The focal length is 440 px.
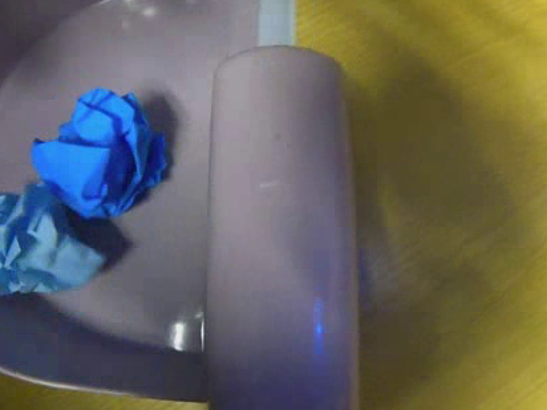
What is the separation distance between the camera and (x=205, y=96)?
17.2 centimetres

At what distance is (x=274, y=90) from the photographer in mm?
104

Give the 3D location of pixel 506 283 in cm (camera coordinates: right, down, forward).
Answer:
(9.3, 3.1, 14.8)

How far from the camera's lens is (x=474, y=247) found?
0.496 ft

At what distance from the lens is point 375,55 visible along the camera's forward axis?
0.166 meters

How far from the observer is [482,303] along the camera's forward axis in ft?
0.484

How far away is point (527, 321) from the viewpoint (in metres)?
0.145

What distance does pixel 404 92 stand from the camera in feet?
0.535

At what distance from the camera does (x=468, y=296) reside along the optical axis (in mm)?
149

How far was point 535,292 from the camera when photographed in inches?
5.76
